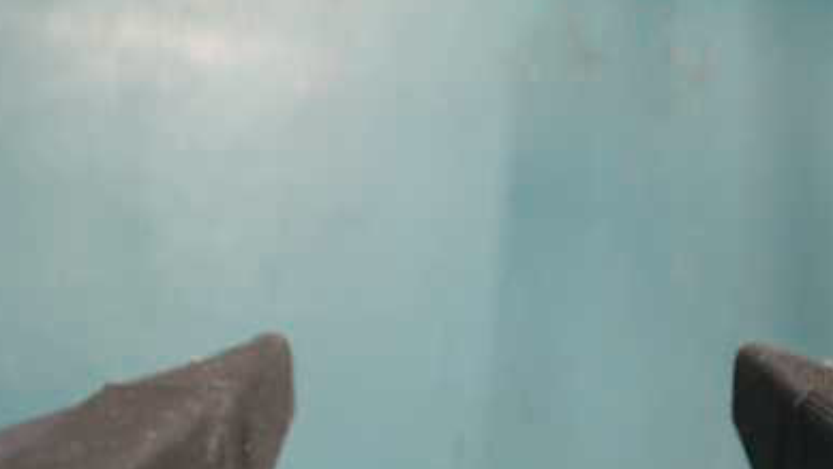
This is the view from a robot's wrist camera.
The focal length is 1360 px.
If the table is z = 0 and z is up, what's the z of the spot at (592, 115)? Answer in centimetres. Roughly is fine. around 0cm
